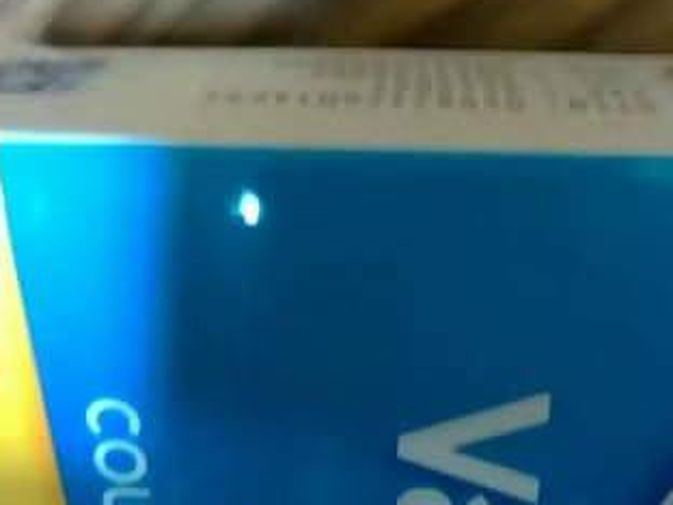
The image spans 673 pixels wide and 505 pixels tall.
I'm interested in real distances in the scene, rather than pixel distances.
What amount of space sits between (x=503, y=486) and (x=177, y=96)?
0.039m

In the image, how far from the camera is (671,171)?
0.042 m

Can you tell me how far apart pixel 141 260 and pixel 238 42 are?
3.3 centimetres

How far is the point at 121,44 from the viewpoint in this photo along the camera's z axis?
74 mm

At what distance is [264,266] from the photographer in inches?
1.89

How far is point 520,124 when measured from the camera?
0.047m

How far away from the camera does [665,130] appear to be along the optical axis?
0.045 metres

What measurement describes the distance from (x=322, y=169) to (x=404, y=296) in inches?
0.42

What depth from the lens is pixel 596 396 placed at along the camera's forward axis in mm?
51

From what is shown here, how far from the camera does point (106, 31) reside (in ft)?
0.241

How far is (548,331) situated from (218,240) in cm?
2.3

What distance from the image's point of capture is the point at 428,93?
0.052 m

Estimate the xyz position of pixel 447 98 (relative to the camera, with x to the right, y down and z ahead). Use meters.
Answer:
(0.008, -0.012, 0.051)

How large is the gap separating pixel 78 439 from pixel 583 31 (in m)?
0.059

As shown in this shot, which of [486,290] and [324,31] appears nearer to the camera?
[486,290]

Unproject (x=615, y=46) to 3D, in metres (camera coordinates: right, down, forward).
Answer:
(0.029, -0.021, 0.068)

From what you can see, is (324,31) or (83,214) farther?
(324,31)

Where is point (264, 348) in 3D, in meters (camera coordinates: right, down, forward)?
(-0.005, 0.007, 0.051)

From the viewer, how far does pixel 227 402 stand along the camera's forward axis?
5.4cm

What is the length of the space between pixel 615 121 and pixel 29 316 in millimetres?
44
